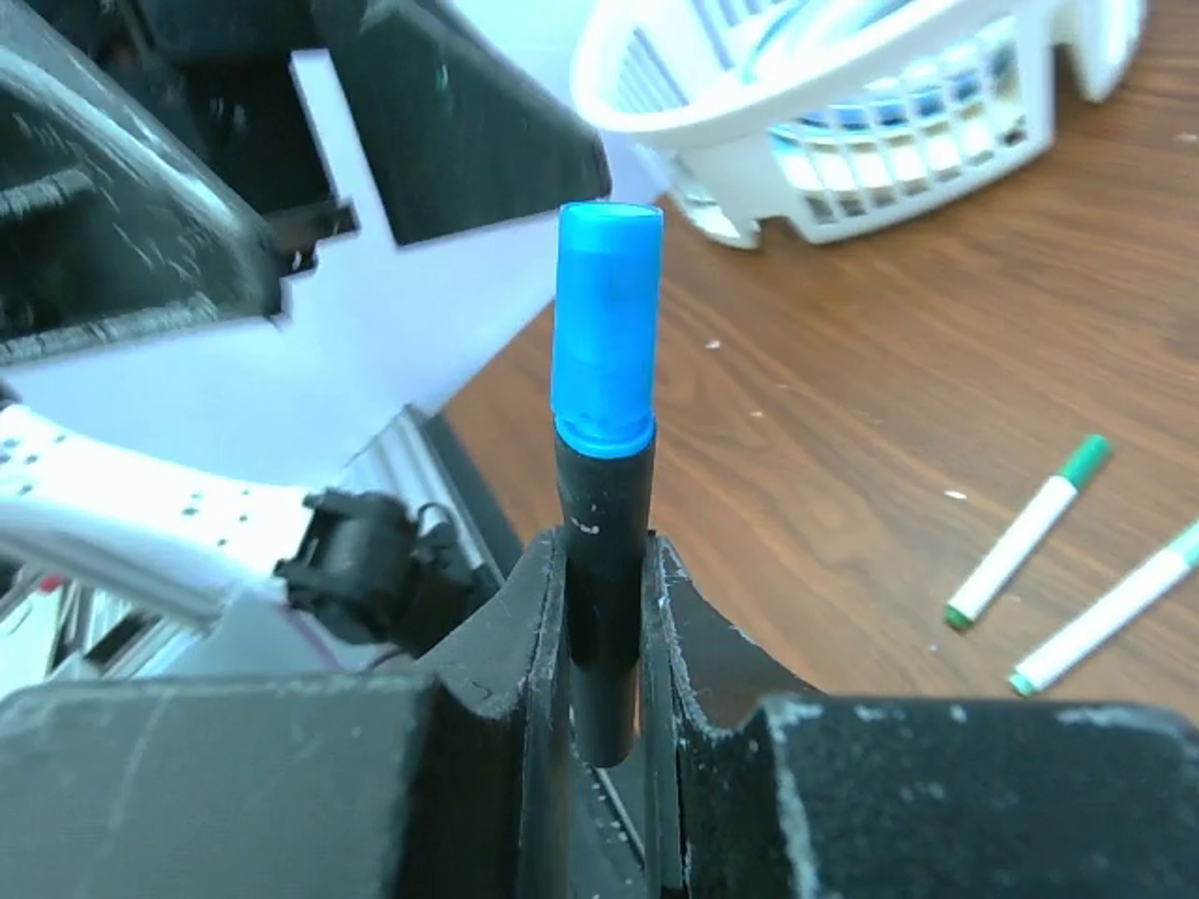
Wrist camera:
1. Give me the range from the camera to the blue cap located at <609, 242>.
9.8 centimetres
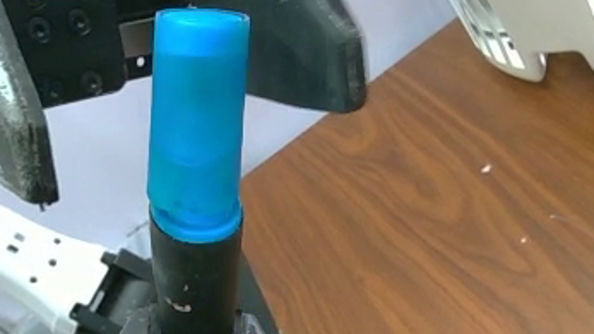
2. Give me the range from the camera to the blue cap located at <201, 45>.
9.8 centimetres
